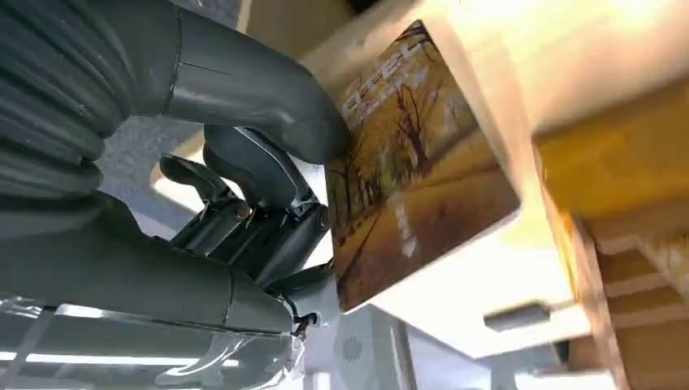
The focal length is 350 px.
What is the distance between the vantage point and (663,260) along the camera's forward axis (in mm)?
138

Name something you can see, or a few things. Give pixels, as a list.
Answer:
- card [414,162]

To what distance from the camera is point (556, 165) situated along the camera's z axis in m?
0.185

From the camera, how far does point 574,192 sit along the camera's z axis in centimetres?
17.1

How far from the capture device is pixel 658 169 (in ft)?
0.507

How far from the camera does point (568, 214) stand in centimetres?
16.7
